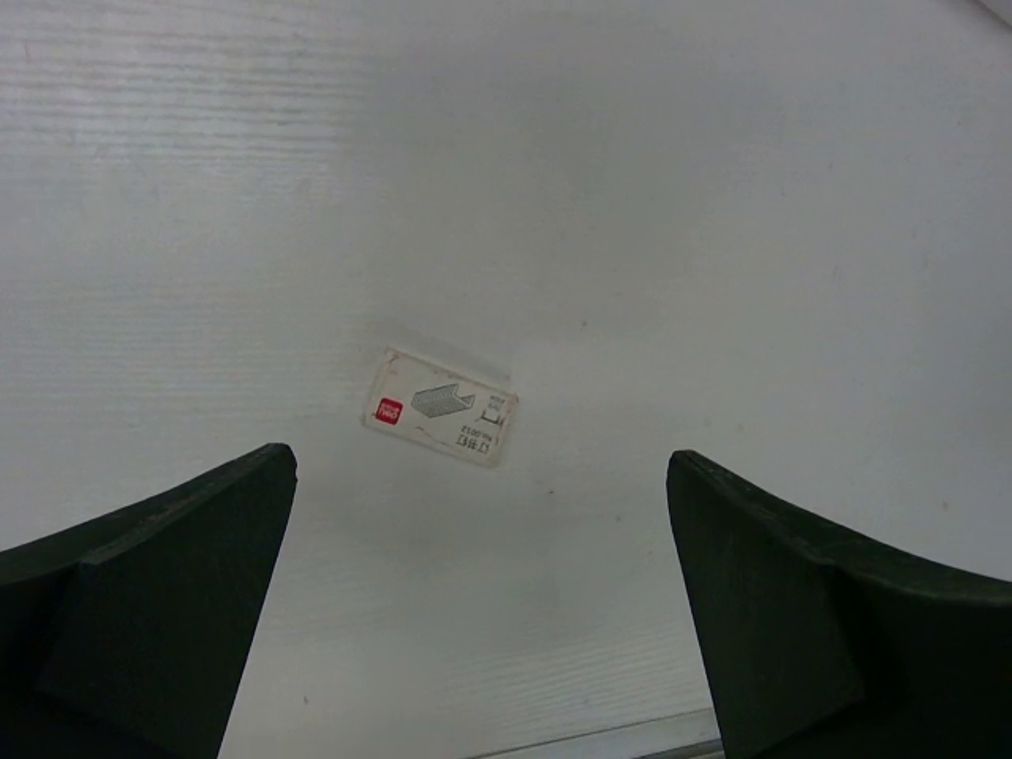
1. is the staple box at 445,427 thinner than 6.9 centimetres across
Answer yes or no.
Yes.
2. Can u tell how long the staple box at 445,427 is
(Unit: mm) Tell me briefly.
The real-world length of the staple box at 445,427 comes to approximately 54 millimetres.
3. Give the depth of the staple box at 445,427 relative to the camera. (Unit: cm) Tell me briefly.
From the viewpoint of this photo, the staple box at 445,427 is 23.3 centimetres away.
